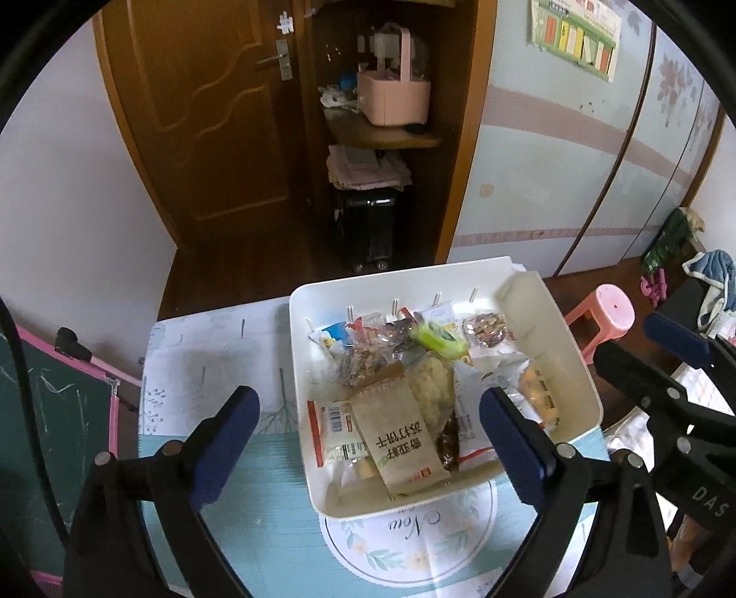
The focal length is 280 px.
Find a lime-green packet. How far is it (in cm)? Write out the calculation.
Position in the image: (437, 338)
Opposite edges: (413, 326), (468, 354)
Size in the image = sqrt((468 - 413)^2 + (354 - 326)^2) = 62 px
True size ≈ 7.4 cm
Distance from the camera = focal length * true size / size in the image = 280 * 7.4 / 62 = 33.4 cm
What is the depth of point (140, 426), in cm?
29.5
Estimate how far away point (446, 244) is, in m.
0.919
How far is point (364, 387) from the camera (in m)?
0.272
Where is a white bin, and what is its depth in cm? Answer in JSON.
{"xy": [575, 368], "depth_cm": 26.4}
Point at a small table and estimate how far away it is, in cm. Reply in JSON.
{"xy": [216, 368], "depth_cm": 35.4}
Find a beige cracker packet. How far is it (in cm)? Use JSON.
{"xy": [398, 442], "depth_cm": 24.8}
